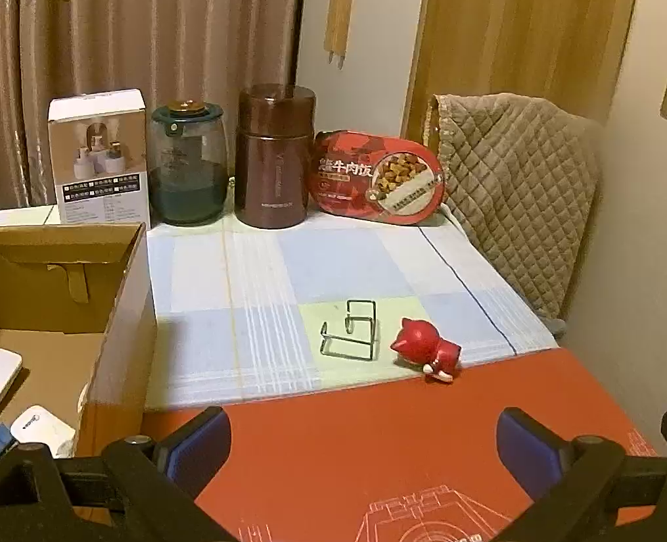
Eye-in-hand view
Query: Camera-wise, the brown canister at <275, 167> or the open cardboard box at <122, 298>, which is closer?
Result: the open cardboard box
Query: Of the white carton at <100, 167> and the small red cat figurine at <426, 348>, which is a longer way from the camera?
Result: the white carton
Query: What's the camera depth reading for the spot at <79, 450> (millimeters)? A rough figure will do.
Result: approximately 222 millimetres
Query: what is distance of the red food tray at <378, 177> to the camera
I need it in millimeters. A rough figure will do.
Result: approximately 734 millimetres
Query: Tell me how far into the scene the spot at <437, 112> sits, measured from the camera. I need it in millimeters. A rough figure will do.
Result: approximately 784 millimetres
